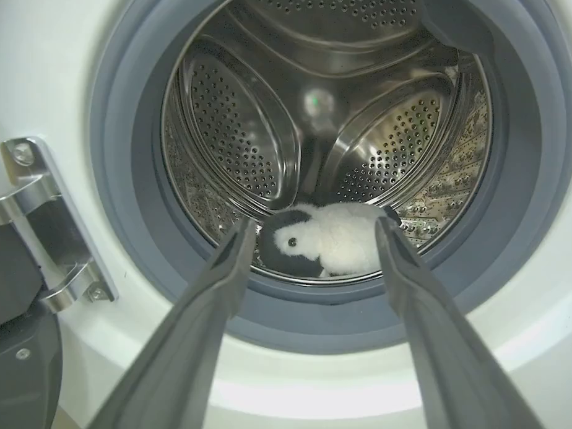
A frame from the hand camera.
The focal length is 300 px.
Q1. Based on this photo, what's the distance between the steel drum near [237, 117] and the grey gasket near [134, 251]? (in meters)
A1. About 0.395 meters, straight-line.

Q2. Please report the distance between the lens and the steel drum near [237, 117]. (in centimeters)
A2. 58.3 centimeters.

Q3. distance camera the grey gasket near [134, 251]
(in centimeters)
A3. I'd estimate 25.0 centimeters.

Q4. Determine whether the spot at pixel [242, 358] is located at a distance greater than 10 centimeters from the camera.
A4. yes

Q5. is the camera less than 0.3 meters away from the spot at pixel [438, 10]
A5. yes

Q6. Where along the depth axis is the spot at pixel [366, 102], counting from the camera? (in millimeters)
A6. 554 millimeters.

